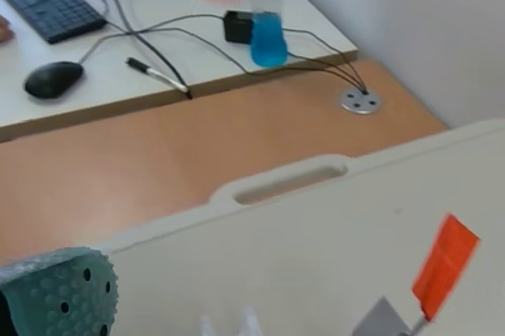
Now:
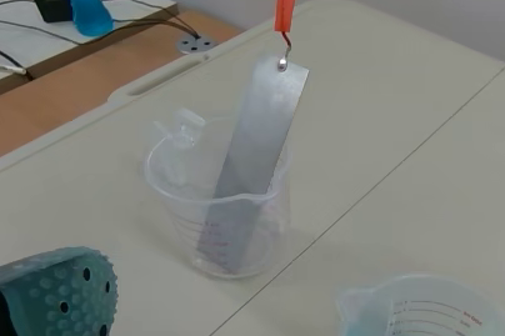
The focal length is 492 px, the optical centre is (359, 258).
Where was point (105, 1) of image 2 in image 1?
[287, 32]
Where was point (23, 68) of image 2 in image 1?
[185, 85]
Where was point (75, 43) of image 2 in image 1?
[243, 70]
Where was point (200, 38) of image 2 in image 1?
[367, 94]
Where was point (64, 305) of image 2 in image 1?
on the gripper
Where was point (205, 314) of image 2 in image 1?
out of view
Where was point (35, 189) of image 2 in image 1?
hidden
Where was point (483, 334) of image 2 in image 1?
out of view
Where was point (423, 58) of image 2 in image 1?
out of view
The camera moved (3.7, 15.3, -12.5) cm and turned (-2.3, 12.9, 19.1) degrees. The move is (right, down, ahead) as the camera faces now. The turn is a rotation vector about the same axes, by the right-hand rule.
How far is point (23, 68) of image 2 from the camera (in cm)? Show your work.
In image 1: (185, 85)
Lens distortion: too large to triangulate
Depth ≈ 84.7 cm
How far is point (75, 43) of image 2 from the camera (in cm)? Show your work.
In image 1: (243, 70)
Lens distortion: too large to triangulate
Depth ≈ 90.4 cm
